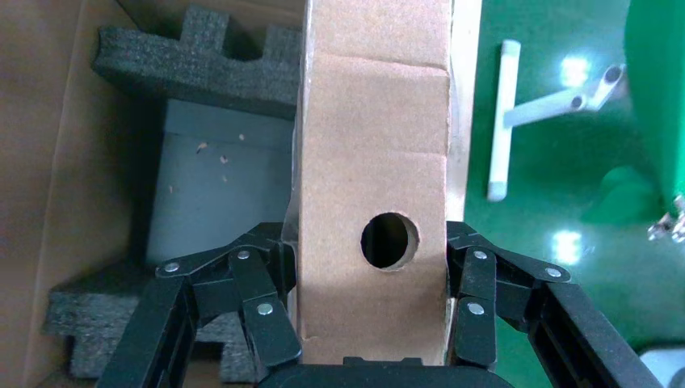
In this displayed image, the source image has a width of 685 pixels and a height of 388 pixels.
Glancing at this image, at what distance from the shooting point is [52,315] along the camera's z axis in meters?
0.34

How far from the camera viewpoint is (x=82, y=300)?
35.1 centimetres

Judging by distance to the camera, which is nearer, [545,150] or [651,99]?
[651,99]

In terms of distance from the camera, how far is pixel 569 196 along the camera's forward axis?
135.5 centimetres

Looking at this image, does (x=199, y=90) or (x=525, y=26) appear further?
(x=525, y=26)

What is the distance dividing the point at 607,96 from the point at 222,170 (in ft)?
2.75

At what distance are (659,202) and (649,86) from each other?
0.697 feet

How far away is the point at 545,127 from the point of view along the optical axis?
4.248 ft

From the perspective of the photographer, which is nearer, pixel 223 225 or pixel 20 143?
pixel 20 143

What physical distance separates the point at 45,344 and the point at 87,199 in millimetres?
149

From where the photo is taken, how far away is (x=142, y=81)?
367mm

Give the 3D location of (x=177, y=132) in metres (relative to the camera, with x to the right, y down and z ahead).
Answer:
(-0.205, -0.079, 0.429)

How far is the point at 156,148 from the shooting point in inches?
17.33

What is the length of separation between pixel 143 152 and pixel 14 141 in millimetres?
171

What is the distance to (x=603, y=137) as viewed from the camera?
1369 mm

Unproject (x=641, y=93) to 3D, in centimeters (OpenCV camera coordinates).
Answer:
(55.4, -19.5, 65.1)

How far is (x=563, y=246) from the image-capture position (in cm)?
136.6
